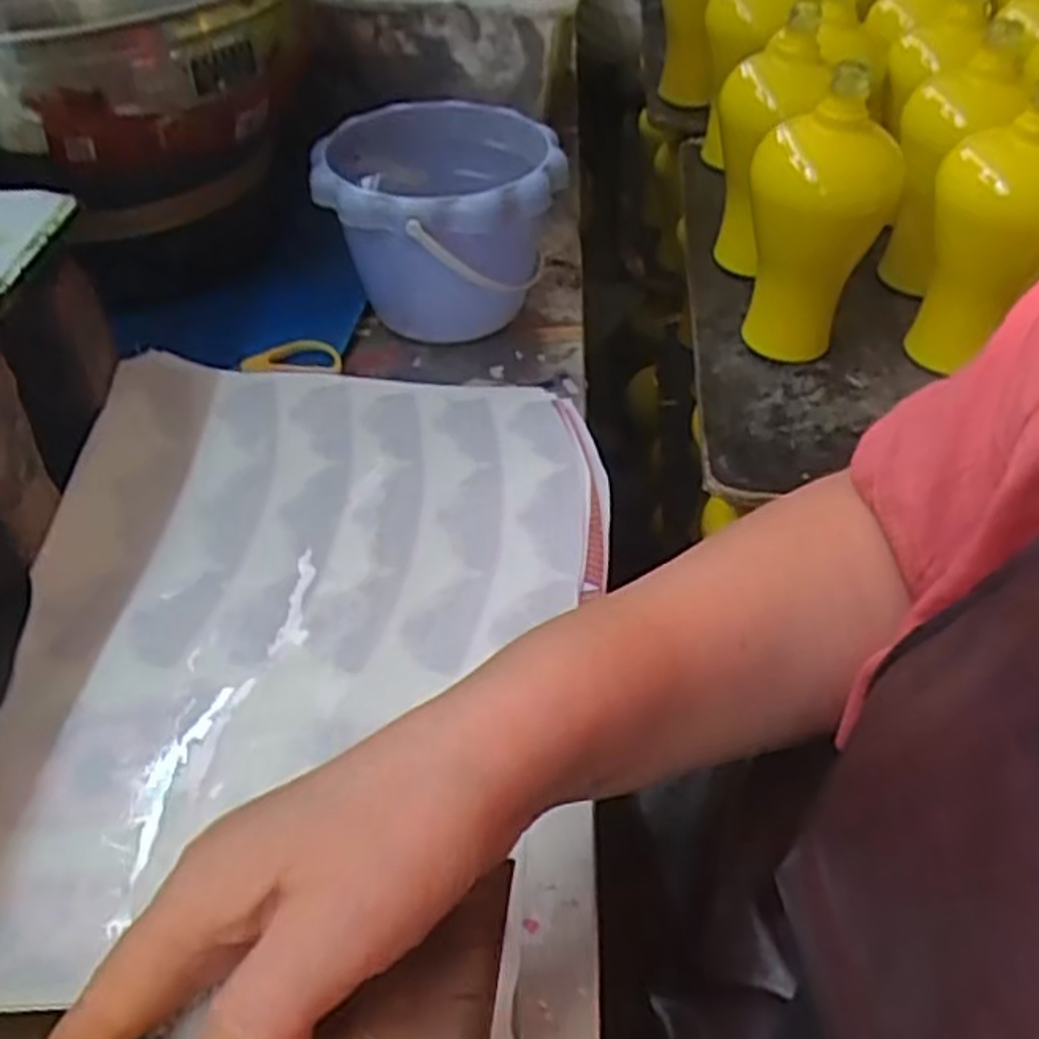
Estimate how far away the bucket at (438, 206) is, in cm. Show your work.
Edge pixels: (308, 177), (569, 177)
True span ≈ 17.8 cm
Span in the image = 569 - 308 = 261 px
Focal length ≈ 920 px
Distance = focal length · true span / span in the image = 920 · 17.8 / 261 = 62.7 cm
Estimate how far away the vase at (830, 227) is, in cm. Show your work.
Edge pixels: (835, 68), (818, 358)
True span ≈ 22.4 cm
Span in the image = √((835 - 818)² + (358 - 68)²) = 290 px
Distance = focal length · true span / span in the image = 920 · 22.4 / 290 = 71.1 cm
